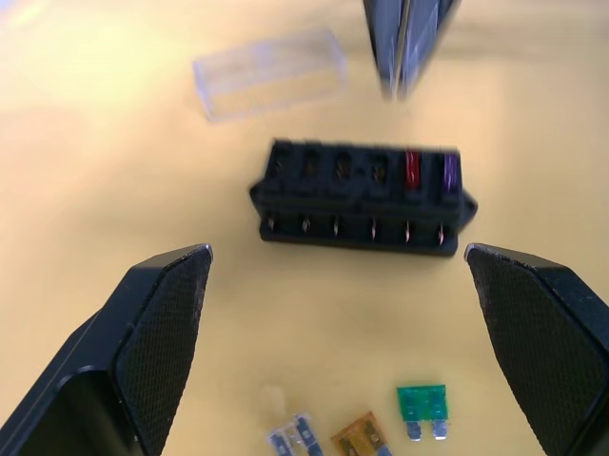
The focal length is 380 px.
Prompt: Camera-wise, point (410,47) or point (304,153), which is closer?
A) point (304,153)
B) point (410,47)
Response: B

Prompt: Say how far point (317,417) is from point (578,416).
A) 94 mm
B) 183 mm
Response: A

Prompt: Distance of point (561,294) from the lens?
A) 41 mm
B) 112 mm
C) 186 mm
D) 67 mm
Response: D

